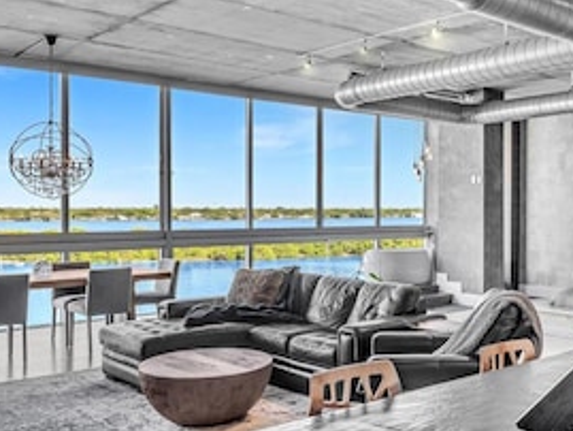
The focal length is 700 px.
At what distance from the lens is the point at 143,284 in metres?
10.5

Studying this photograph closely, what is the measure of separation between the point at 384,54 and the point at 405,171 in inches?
169

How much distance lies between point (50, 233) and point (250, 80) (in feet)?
10.4

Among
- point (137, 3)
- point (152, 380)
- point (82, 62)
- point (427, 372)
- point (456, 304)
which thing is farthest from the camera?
point (456, 304)

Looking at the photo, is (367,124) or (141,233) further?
(367,124)

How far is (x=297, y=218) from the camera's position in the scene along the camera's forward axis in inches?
437

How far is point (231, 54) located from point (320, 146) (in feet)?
10.3

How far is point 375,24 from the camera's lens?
681 cm

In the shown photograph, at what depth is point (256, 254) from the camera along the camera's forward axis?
35.3 ft

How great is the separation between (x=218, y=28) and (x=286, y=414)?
4.08 meters

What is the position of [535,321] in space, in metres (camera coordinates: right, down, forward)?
(1.52, 0.65, 4.09)

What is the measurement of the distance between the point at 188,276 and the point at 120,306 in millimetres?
2705

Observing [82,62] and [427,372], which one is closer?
[427,372]

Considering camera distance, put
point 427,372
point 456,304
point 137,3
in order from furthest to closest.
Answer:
point 456,304, point 137,3, point 427,372

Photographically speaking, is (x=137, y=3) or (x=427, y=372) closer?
(x=427, y=372)

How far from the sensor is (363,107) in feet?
30.1

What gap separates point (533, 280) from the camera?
424 inches

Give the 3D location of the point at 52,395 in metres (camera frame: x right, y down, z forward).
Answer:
(-1.68, 1.35, 5.73)

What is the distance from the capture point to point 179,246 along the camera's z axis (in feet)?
32.8

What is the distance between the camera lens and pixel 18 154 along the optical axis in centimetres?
846

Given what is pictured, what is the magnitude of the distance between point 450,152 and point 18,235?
6.53 metres

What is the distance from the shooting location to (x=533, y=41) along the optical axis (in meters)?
6.05

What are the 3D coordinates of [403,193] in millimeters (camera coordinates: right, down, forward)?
(2084, -393, 12210)
